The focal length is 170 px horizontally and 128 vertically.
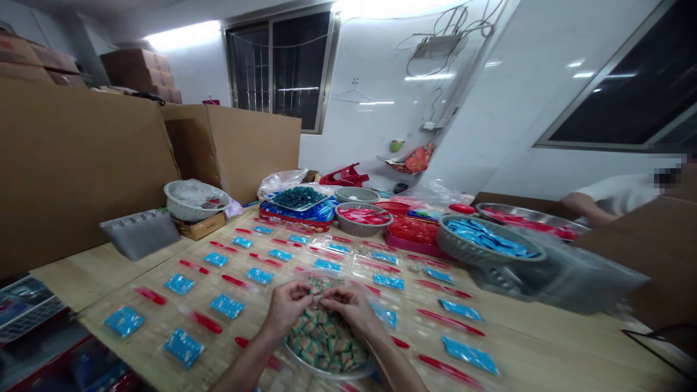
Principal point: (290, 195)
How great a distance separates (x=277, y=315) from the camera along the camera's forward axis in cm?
30.0

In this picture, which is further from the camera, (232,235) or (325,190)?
(325,190)

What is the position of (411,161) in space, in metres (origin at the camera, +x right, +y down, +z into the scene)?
(1.148, -0.427, 1.612)

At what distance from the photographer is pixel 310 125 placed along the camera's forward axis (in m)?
2.079

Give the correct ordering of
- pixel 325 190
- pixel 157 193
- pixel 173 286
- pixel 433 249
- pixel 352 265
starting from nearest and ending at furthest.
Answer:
1. pixel 173 286
2. pixel 352 265
3. pixel 433 249
4. pixel 157 193
5. pixel 325 190

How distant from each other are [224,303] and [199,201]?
430 mm

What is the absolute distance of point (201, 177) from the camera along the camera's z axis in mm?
821

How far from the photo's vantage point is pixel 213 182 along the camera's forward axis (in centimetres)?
77.4

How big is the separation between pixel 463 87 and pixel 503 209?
4.140 ft

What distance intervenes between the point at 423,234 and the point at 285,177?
0.712 meters

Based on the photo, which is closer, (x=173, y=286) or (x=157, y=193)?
(x=173, y=286)

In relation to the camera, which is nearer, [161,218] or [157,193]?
[161,218]

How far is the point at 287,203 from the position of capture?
739 millimetres

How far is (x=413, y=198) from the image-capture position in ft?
3.244

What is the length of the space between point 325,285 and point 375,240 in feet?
1.206

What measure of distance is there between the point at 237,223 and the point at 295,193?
12.44 inches

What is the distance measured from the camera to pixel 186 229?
0.635m

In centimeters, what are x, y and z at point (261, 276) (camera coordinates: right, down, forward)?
(-8.4, 30.7, 49.1)

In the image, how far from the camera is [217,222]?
2.348 feet

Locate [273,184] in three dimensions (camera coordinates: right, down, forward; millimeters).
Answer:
(-90, -83, 907)

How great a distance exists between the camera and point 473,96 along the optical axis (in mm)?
1215

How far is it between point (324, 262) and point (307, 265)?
62 mm

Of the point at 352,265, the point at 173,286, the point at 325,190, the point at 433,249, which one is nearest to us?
the point at 173,286
